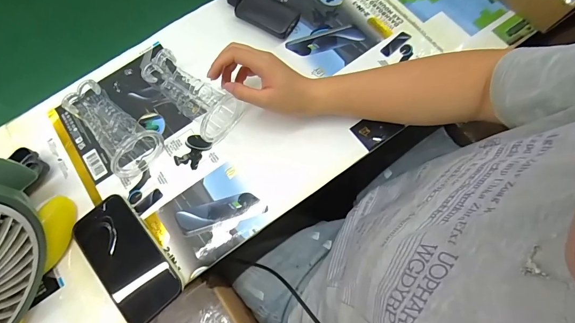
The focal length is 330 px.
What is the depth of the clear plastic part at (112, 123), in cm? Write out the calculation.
Opposite edges: (71, 93), (147, 168)
True size: about 14.4 cm
Size in the image = sqrt((147 - 71)^2 + (168 - 93)^2) = 107 px
Distance = focal length * true size / size in the image = 330 * 14.4 / 107 = 44.4 cm
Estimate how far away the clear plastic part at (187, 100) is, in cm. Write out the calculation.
Opposite edges: (156, 54), (231, 129)
True size: about 14.6 cm
Size in the image = sqrt((231 - 156)^2 + (129 - 54)^2) = 106 px
Distance = focal length * true size / size in the image = 330 * 14.6 / 106 = 45.5 cm
